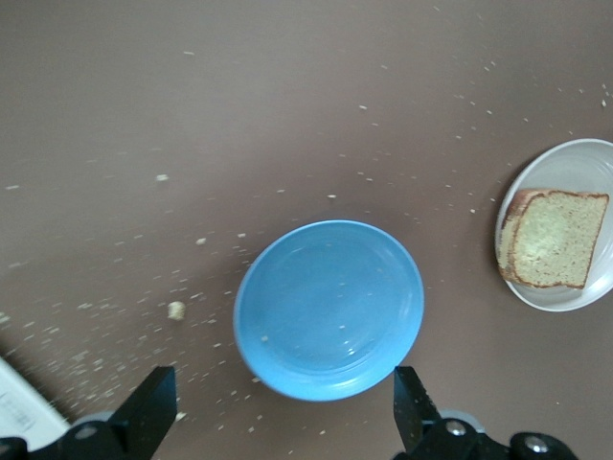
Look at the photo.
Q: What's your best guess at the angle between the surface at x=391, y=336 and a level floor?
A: 26°
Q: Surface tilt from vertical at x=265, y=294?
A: 76°
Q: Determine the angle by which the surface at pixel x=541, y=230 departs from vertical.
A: 80°
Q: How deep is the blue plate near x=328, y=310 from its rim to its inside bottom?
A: 0.7 in
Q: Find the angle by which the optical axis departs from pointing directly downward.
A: 15°
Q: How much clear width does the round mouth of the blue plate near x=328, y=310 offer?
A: 7.4 in
